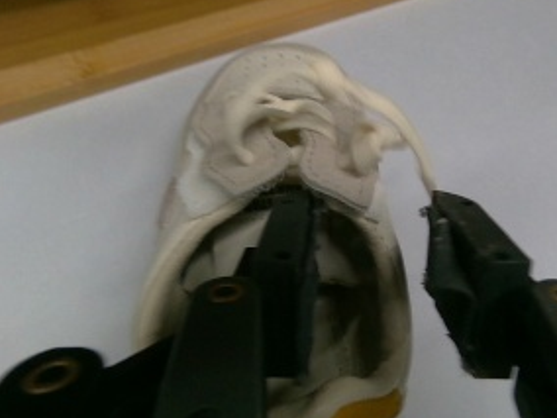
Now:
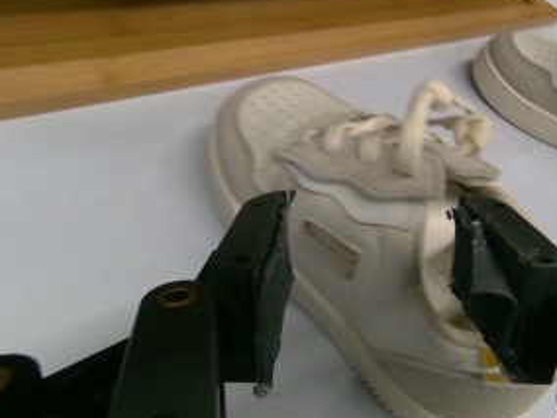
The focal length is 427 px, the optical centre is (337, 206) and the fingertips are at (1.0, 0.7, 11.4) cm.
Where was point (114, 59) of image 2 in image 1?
[94, 49]
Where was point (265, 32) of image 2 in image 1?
out of view
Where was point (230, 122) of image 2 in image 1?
[198, 109]
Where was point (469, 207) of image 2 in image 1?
[439, 204]
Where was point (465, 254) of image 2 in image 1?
[433, 250]
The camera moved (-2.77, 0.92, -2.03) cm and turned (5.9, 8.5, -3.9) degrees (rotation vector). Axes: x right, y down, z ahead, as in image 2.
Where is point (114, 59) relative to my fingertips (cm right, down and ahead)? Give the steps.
In image 1: (94, 49)
Lens distortion: small
With the camera's turn undone = (94, 49) rotated by (-5.9, -8.5, 3.9) degrees = (24, 65)
Disparity in x = 24 - 114 = -90 px
Pixels from centre = 24 - 337 = -313 px
Depth = (focal length * move right - pixels from centre * move ahead) / disparity = (427 * (-2.77) - (-313) * (-2.03)) / (-90) = (-1182.79 - 635.39) / (-90) = -1818.18 / (-90) = 20.2 cm
Right of the camera = (x - centre x) * depth / focal length = (114 - 337) * 20.2 / 427 = -10.5 cm
Down from the camera = (y - centre y) * depth / focal length = (59 - 206) * 20.2 / 427 = -7.0 cm
From the fingertips = (right, down, depth) - fingertips = (-10.5, -7.0, 20.2) - (1.0, 0.7, 11.4) = (-11.5, -7.7, 8.8) cm
Between the fingers? no
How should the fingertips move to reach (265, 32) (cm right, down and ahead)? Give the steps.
In image 1: out of view, so can't triangulate
Depth by eye ~ 25.3 cm
Right of the camera = (x - centre x) * depth / focal length = (265 - 337) * 25.3 / 427 = -4.3 cm
Down from the camera = (y - centre y) * depth / focal length = (32 - 206) * 25.3 / 427 = -10.3 cm
From the fingertips = (right, down, depth) - fingertips = (-4.3, -10.3, 25.3) - (1.0, 0.7, 11.4) = (-5.3, -11.0, 13.9) cm
Between the fingers? no
